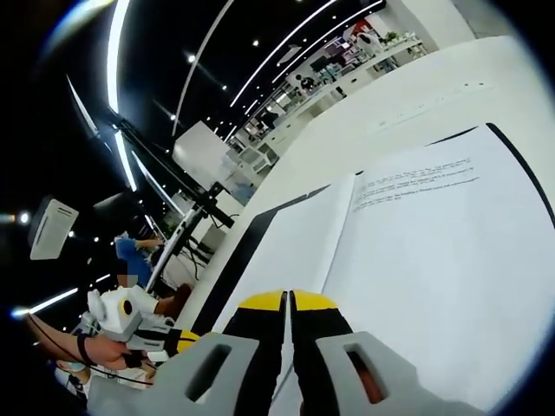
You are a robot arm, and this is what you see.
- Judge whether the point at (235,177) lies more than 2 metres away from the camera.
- Yes.
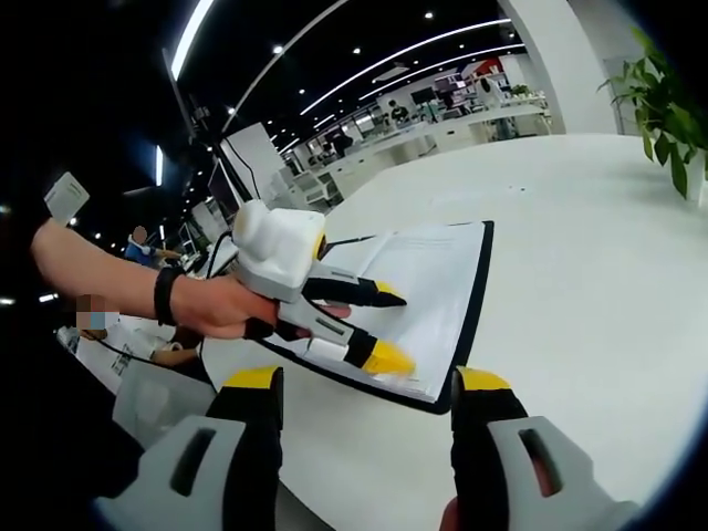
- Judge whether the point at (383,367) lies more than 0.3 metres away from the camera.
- No.
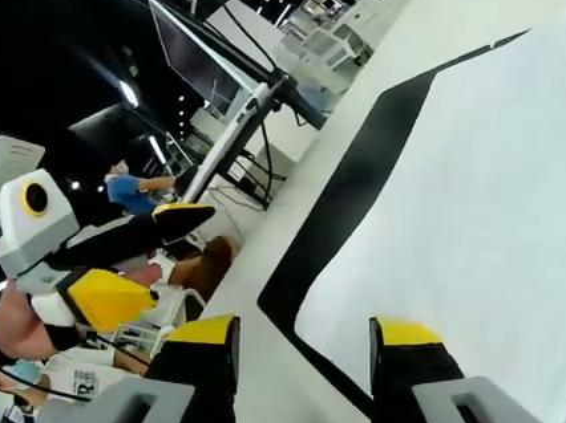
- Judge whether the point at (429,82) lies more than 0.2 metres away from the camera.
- Yes.
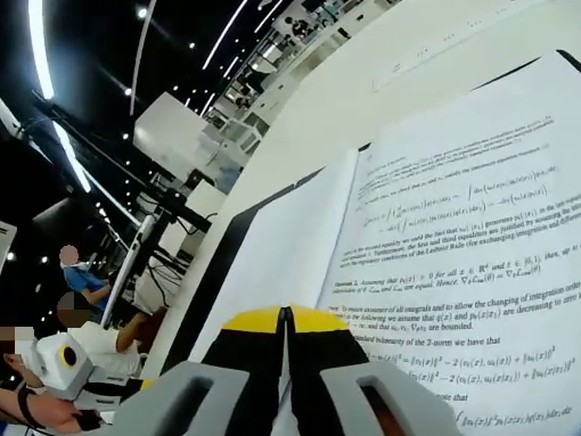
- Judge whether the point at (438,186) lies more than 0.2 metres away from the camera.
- No.
